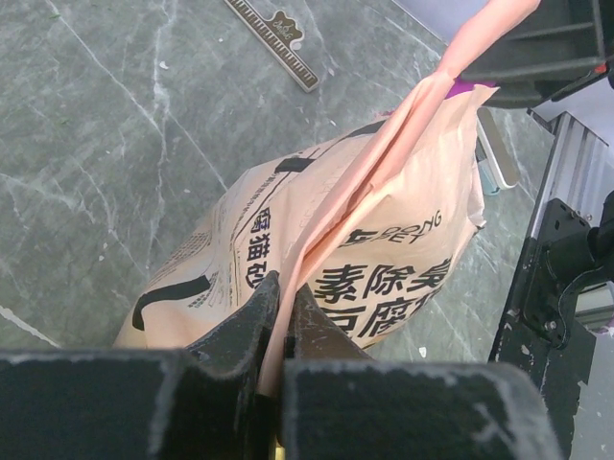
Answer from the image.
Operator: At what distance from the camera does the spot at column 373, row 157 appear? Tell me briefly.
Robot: From the viewpoint of this photo, the spot at column 373, row 157 is 0.121 meters away.
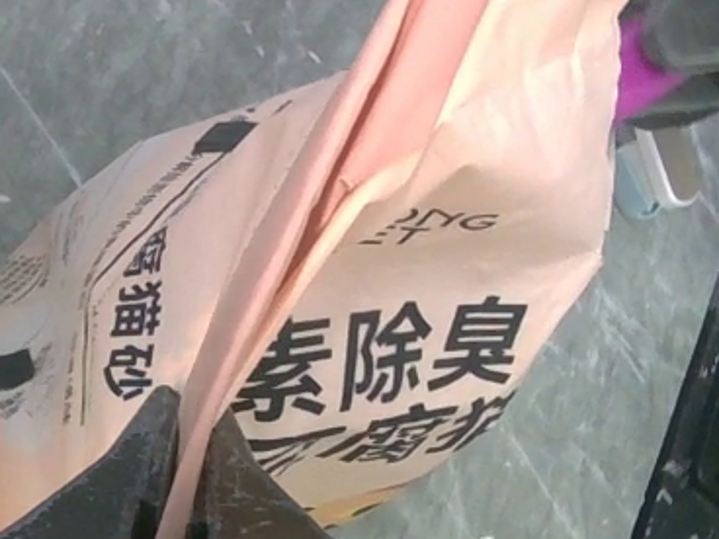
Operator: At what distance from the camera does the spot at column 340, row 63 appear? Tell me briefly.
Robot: From the viewpoint of this photo, the spot at column 340, row 63 is 0.465 meters away.
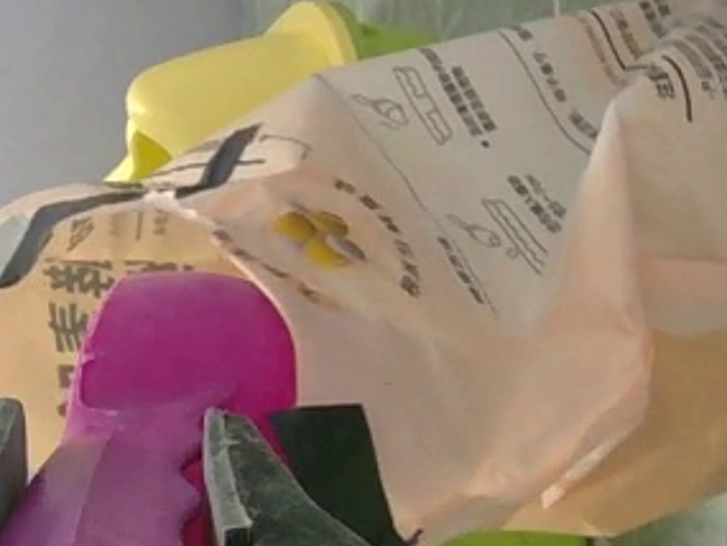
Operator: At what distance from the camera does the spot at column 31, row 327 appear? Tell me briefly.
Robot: From the viewpoint of this photo, the spot at column 31, row 327 is 0.251 meters away.
